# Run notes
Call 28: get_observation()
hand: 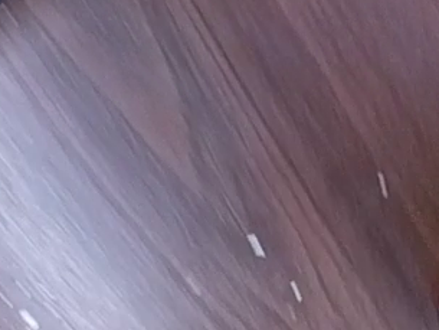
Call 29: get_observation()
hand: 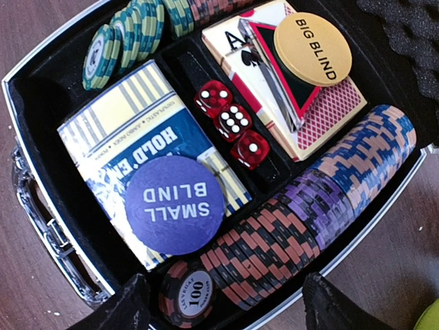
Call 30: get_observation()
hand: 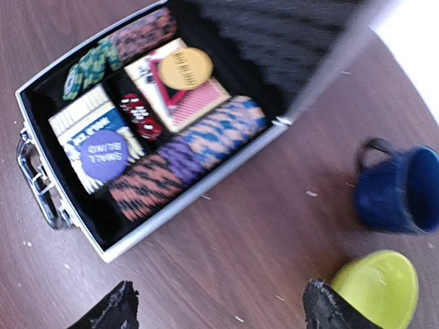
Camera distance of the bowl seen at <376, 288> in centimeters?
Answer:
23.4
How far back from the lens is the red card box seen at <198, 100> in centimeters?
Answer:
23.9
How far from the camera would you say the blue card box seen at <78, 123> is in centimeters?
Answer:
21.8
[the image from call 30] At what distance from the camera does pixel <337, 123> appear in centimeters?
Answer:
28.5
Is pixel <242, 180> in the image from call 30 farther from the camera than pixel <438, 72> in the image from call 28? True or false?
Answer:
True.
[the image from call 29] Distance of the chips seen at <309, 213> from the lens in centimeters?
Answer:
9.7
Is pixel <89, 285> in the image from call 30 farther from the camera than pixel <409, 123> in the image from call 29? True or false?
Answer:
True.
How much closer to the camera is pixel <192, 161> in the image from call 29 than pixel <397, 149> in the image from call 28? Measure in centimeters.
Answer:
4.8
